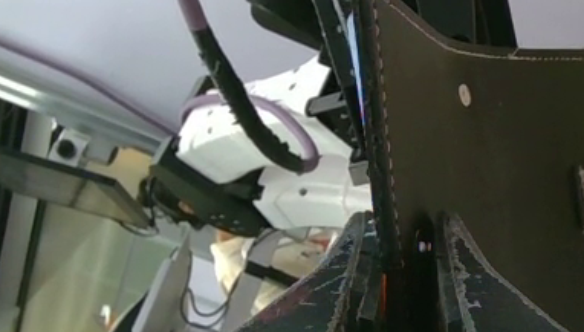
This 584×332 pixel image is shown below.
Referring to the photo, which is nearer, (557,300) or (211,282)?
(557,300)

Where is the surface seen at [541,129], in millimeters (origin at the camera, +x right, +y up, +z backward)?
(73, 11, -184)

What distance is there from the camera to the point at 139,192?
0.927 metres

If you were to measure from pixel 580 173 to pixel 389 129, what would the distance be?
0.089m

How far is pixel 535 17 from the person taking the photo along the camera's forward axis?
715 millimetres

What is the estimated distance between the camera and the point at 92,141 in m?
0.914

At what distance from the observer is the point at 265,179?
1.849ft

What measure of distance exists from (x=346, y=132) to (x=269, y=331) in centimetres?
33.7

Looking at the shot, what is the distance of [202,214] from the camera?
23.10 inches

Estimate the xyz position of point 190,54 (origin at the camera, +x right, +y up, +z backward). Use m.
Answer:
(-0.120, 0.137, -0.845)

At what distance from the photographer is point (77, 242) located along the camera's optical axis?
447.7 centimetres

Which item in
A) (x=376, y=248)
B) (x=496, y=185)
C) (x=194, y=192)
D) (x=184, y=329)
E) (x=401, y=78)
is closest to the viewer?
(x=376, y=248)

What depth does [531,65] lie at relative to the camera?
19.0cm

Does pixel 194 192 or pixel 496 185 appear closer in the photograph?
pixel 496 185

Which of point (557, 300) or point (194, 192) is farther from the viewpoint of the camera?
point (194, 192)

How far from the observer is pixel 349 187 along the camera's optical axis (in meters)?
0.525

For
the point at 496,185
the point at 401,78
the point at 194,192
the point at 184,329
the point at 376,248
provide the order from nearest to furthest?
the point at 376,248, the point at 401,78, the point at 496,185, the point at 194,192, the point at 184,329

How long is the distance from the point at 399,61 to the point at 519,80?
62 millimetres

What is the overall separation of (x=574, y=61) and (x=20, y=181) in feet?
2.698

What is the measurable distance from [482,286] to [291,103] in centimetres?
35.2

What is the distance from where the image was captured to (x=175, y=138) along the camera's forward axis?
556 mm

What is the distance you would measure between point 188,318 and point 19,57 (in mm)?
393

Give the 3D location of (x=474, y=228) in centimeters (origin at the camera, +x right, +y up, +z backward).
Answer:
(4.3, -1.5, -15.1)
